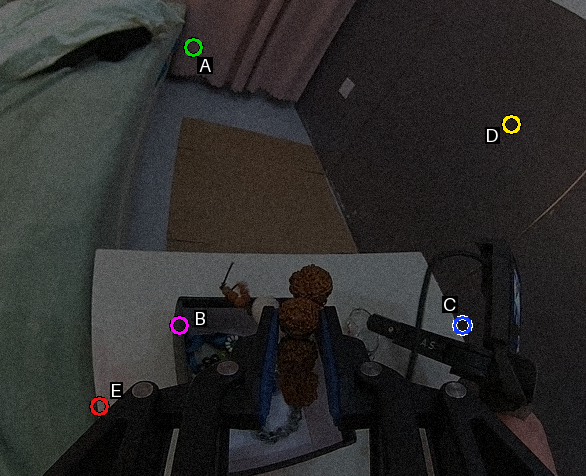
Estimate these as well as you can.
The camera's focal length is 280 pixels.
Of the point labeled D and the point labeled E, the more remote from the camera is the point labeled D.
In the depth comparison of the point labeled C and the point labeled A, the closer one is the point labeled C.
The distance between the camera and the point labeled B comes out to 15.2 centimetres.
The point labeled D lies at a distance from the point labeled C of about 57.1 centimetres.
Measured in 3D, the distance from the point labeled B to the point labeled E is 9.6 centimetres.
